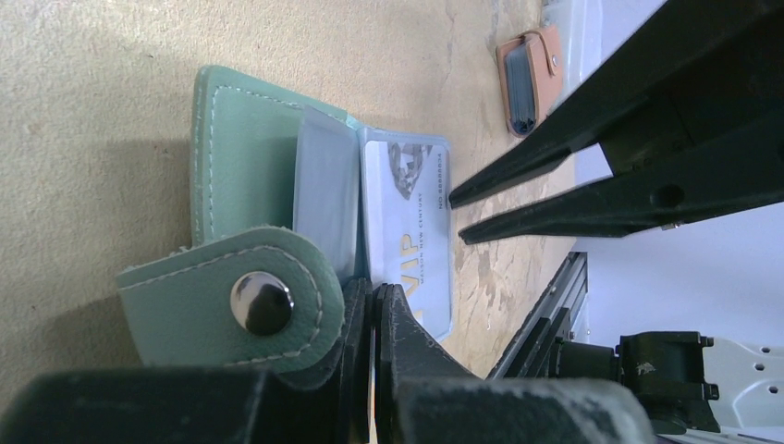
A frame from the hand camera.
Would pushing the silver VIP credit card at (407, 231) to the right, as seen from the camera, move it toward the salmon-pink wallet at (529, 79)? Yes
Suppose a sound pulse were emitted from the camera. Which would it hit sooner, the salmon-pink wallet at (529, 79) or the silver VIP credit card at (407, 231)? The silver VIP credit card
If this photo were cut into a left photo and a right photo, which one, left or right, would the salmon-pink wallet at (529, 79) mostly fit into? Right
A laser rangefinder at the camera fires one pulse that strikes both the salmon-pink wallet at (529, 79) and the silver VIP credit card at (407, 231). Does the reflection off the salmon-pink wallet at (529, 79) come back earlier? No
